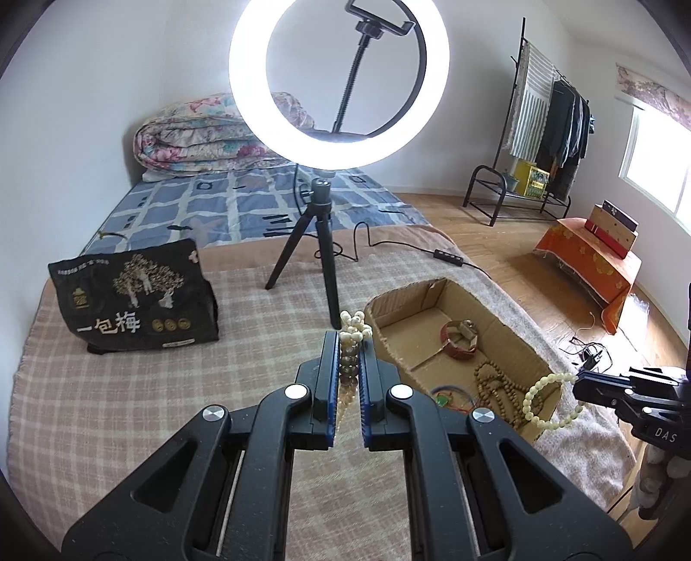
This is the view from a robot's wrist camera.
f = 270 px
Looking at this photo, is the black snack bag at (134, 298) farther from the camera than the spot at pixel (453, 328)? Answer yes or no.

no

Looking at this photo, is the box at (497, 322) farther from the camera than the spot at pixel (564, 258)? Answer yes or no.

no

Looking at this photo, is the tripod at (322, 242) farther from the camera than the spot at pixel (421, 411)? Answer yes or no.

yes

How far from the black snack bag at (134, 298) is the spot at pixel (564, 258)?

~1906 mm

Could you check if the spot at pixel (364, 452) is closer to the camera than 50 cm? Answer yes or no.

yes

